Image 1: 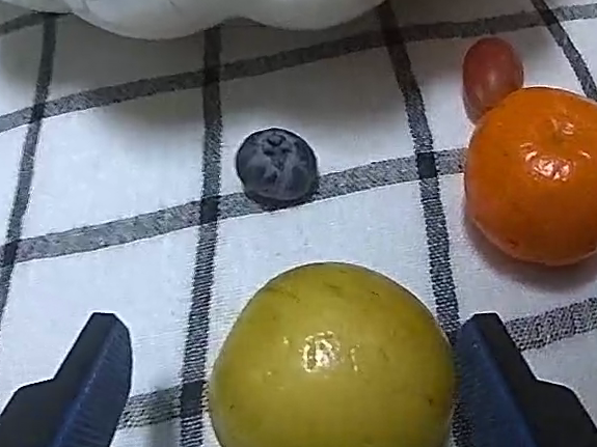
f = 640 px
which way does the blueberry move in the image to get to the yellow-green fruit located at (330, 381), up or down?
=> down
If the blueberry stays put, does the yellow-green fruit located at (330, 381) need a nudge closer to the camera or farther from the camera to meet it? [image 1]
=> farther
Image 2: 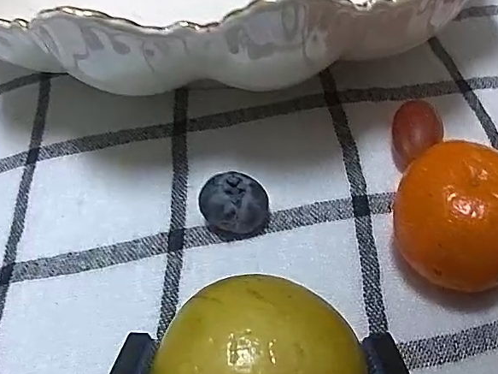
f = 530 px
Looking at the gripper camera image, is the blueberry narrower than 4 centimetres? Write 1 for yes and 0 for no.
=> 1
